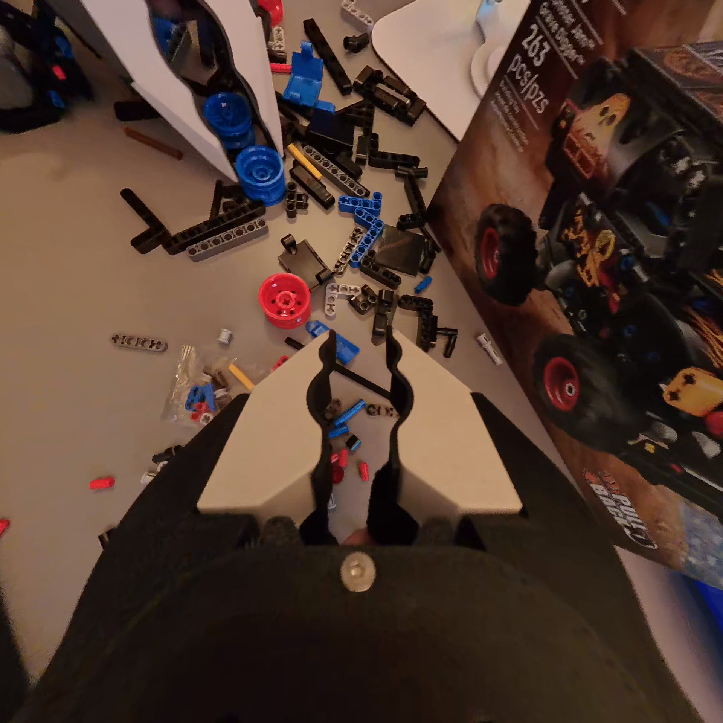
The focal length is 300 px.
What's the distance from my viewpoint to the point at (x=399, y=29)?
258 mm.
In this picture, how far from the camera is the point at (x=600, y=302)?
136 mm.
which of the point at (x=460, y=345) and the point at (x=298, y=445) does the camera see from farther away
The point at (x=460, y=345).
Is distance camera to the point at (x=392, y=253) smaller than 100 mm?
Nope.
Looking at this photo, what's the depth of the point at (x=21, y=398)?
173 mm.
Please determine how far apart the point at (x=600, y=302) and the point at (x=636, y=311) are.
14 mm.
